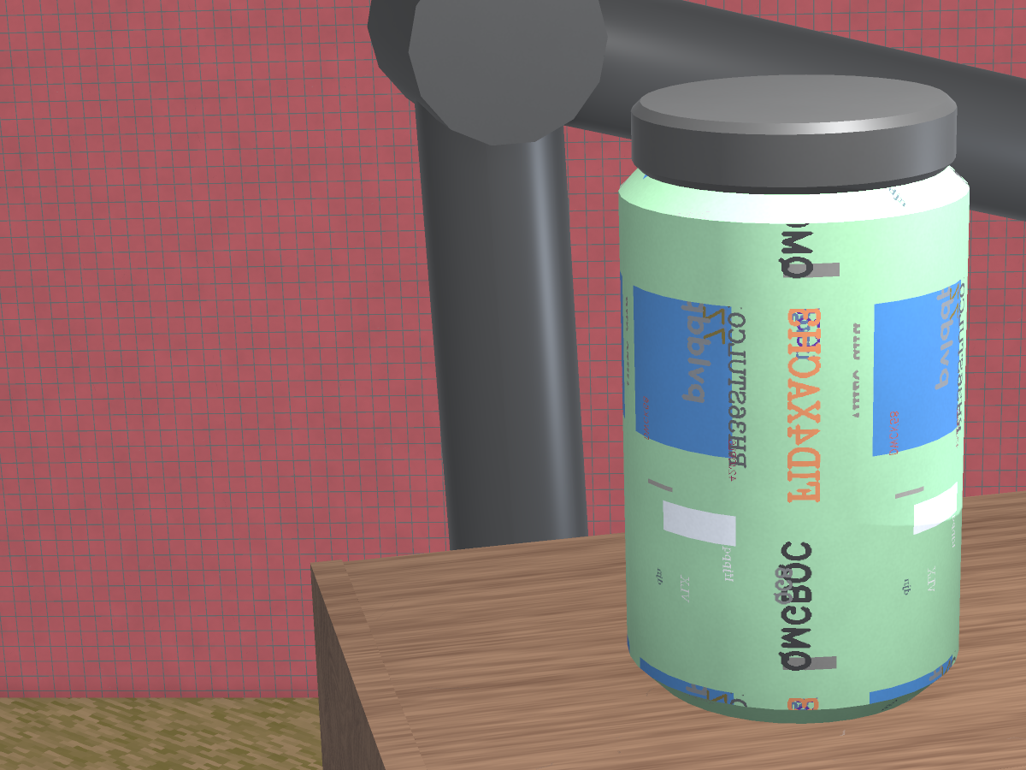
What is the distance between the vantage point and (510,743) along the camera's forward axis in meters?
0.50

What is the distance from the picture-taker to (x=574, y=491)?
0.77 m

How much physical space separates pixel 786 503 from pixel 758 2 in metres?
3.34

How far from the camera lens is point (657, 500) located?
50.3 cm

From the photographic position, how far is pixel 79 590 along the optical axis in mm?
4121

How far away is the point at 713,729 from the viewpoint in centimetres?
50.4

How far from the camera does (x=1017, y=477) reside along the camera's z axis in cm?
393.6

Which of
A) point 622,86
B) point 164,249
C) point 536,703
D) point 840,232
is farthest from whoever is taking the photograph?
point 164,249

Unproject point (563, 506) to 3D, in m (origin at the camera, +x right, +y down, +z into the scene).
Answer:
(0.017, 0.041, 0.769)

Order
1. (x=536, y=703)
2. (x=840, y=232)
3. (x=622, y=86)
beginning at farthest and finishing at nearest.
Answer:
(x=622, y=86) → (x=536, y=703) → (x=840, y=232)

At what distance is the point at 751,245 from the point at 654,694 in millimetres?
114

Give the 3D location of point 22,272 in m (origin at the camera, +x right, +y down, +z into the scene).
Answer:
(-0.857, -0.197, 3.959)

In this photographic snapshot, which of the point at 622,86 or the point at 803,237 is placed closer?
the point at 803,237

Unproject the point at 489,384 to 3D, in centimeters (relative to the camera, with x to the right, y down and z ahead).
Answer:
(-0.8, 0.0, 75.1)

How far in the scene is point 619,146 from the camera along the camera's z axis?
3.82 meters

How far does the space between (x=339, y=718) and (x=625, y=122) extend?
0.26 metres

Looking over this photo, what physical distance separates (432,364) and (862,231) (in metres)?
3.49

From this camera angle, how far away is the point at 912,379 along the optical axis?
484mm

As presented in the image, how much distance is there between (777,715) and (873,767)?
28 millimetres

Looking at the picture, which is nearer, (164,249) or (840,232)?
(840,232)

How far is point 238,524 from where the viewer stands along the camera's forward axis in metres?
4.06

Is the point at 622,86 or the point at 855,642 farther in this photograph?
the point at 622,86

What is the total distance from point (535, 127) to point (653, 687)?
0.24 meters
